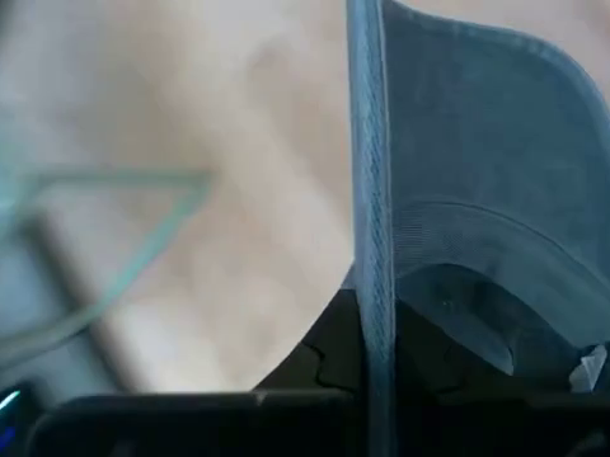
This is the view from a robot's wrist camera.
1. What distance separates the point at (60, 154) from the camera? Answer in a sentence.
Seen from the camera, the point at (60, 154) lies at a depth of 0.454 m.
2. Estimate the distance between the camera and the point at (73, 105). Answer in a sentence.
The point at (73, 105) appears at a camera distance of 0.434 m.
3. In the actual world, the point at (126, 301) is how far from the point at (73, 105)? Answer in a sentence.
A straight line from the point at (126, 301) to the point at (73, 105) would be 0.210 m long.
4. depth check: the point at (591, 357) beyond the point at (126, 301)?
no
5. Estimate the camera's range to the point at (582, 135). Tell me briefly.
The point at (582, 135) is at a depth of 0.222 m.
6. distance from camera to the point at (294, 231)? Answer in a sentence.
Looking through the camera, the point at (294, 231) is about 0.326 m away.
